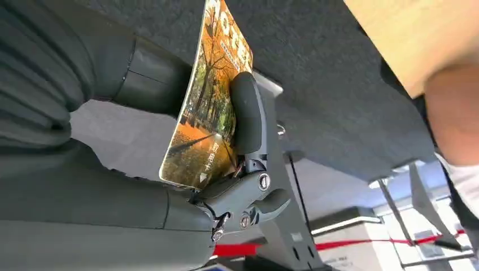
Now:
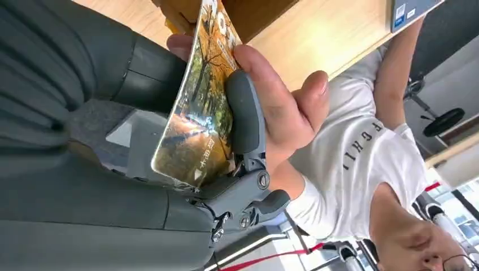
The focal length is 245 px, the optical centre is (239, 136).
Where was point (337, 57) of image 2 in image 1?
out of view
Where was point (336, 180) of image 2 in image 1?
out of view
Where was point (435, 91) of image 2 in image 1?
out of view
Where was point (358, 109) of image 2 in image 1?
out of view
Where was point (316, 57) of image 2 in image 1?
out of view
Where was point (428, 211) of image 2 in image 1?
out of view
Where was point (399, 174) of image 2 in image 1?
out of view
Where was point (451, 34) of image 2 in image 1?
out of view
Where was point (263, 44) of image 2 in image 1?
out of view
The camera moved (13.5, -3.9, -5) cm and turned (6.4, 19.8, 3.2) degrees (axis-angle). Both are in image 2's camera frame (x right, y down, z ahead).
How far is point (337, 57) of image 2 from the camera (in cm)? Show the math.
In image 1: out of view, so can't triangulate
Depth ≈ 46.9 cm
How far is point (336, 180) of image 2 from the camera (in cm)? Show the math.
In image 1: out of view, so can't triangulate
Depth ≈ 65.8 cm
